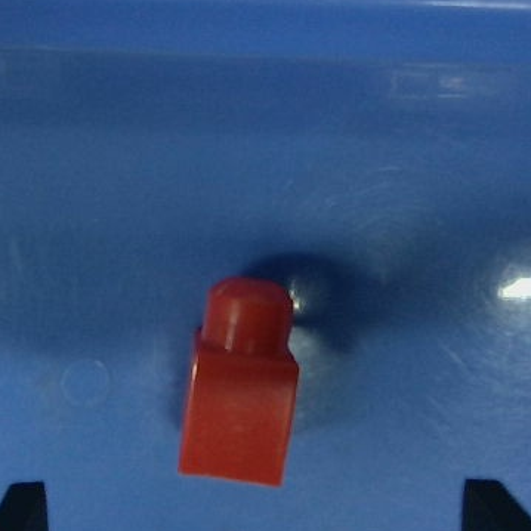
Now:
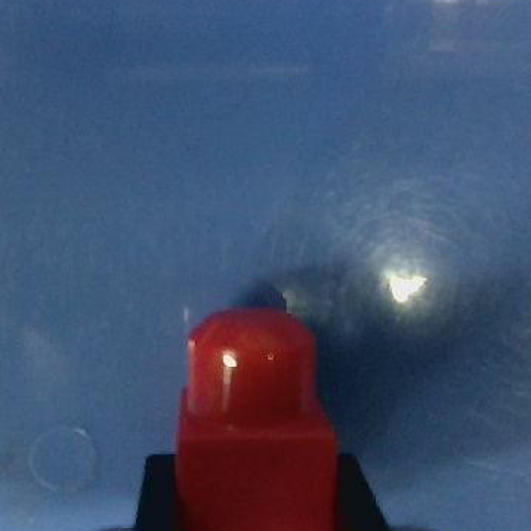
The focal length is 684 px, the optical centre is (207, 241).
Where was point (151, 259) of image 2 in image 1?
[155, 243]
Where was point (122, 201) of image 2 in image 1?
[136, 201]
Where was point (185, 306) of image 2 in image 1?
[178, 278]
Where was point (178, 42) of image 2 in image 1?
[181, 91]
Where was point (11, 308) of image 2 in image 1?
[55, 272]
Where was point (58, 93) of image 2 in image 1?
[95, 123]
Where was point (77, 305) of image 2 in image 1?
[101, 273]
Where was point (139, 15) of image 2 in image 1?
[155, 71]
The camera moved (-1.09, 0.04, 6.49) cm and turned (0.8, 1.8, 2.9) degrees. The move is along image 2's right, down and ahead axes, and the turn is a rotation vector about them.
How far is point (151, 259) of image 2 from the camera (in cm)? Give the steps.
In image 1: (155, 243)
Lens distortion: small
Corrected for the turn = (155, 243) rotated by (-0.8, -1.8, -2.9) degrees = (134, 256)
Shift in x = 134 - 151 = -17 px
Pixels from centre = 134 - 207 = -73 px
Depth = (focal length * move right - pixels from centre * move ahead) / shift = (684 * (-1.09) - (-73) * 6.49) / (-17) = (-745.56 - (-473.77)) / (-17) = -271.79 / (-17) = 16.0 cm
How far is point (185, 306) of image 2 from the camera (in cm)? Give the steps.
In image 1: (178, 278)
Lens distortion: small
Corrected for the turn = (178, 278) rotated by (-0.8, -1.8, -2.9) degrees = (159, 290)
Shift in x = 159 - 185 = -26 px
Pixels from centre = 159 - 207 = -48 px
Depth = (focal length * move right - pixels from centre * move ahead) / shift = (684 * (-1.09) - (-48) * 6.49) / (-26) = (-745.56 - (-311.52)) / (-26) = -434.04 / (-26) = 16.7 cm
